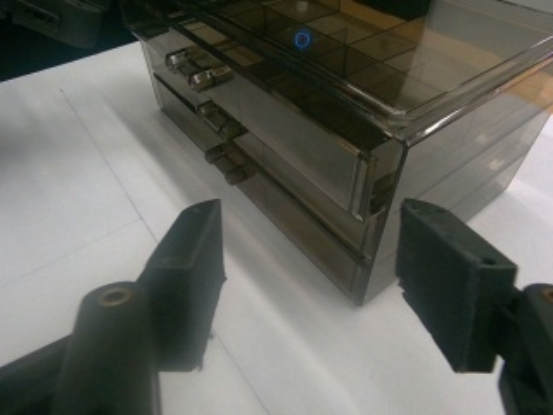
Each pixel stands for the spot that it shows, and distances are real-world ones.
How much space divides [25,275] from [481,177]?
0.248 meters

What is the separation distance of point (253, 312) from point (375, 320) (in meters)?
0.061

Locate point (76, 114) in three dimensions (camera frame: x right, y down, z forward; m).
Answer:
(-0.168, -0.078, 0.315)

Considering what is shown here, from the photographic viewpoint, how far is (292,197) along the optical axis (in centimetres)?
19.1

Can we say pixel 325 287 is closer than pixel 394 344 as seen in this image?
No

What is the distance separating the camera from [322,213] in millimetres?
173

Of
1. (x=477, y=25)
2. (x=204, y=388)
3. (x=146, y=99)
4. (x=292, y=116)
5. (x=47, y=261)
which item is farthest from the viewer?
(x=146, y=99)

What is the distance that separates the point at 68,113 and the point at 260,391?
10.95 inches

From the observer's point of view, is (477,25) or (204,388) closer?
(204,388)

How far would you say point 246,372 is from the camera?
0.169 metres

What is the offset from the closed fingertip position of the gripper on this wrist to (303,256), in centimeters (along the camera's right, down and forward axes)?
(0.6, 2.1, 9.8)

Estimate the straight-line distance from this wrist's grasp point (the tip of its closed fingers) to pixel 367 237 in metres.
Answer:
0.048

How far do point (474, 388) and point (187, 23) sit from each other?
0.221 metres

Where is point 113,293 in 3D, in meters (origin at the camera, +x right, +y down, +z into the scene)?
(-0.030, 0.016, 0.070)

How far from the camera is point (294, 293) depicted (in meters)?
0.195

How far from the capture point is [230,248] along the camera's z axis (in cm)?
21.7

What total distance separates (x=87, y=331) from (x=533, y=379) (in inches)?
2.86

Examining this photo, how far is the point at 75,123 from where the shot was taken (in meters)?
0.306

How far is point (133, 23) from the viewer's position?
0.248 meters

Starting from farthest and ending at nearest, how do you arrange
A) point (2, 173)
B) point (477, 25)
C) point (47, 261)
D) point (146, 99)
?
point (146, 99)
point (2, 173)
point (47, 261)
point (477, 25)

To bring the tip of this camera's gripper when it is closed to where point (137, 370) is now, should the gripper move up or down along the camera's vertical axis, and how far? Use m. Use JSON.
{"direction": "down", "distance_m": 0.017}

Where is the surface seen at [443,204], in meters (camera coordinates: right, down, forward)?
(0.076, -0.001, 0.170)

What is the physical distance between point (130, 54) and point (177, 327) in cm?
38.2

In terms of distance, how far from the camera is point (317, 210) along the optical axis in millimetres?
176

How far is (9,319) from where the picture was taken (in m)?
0.191

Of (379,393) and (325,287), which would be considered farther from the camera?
(325,287)

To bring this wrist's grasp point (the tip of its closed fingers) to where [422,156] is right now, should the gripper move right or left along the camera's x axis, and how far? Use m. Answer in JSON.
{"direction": "right", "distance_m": 0.039}
